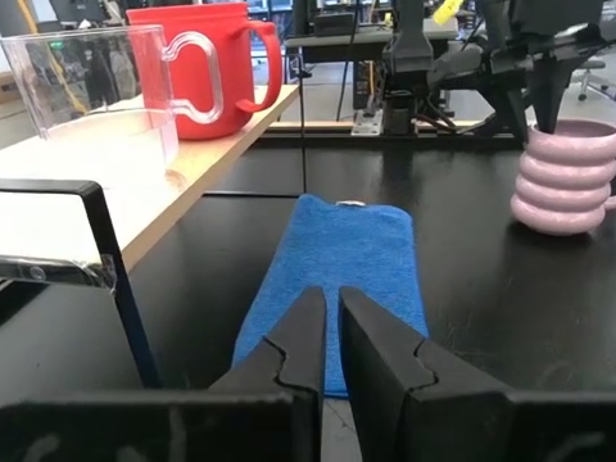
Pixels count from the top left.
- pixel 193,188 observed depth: 0.244 m
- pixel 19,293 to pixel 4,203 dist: 0.292 m
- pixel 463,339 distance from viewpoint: 0.320 m
